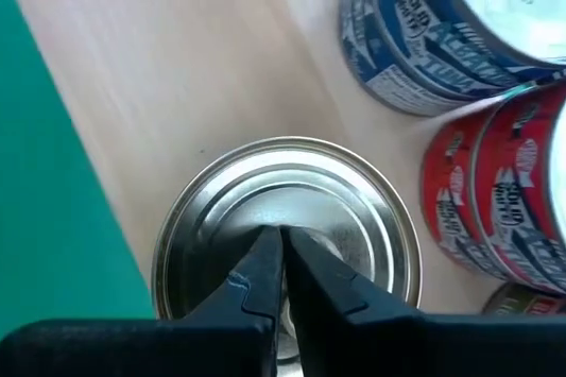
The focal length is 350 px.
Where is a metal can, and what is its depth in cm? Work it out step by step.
Location: (290, 181)
Edge pixels: (161, 231), (408, 218)
Size in the image = sqrt((408 - 161)^2 + (231 - 218)^2) = 247 px
True size ≈ 8.3 cm
Depth = focal length * true size / size in the image = 350 * 8.3 / 247 = 11.8 cm
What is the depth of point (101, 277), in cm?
14.3
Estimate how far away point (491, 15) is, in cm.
9.8
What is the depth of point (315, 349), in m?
0.077
